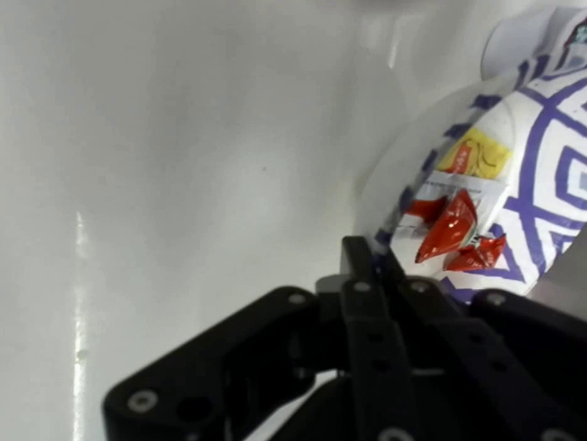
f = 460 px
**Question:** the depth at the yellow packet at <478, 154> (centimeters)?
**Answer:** 19.0

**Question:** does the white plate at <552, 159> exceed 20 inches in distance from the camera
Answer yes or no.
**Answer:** No

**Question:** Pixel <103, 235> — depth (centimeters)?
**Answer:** 17.3

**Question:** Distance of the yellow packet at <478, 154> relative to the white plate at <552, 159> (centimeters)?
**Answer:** 3.6

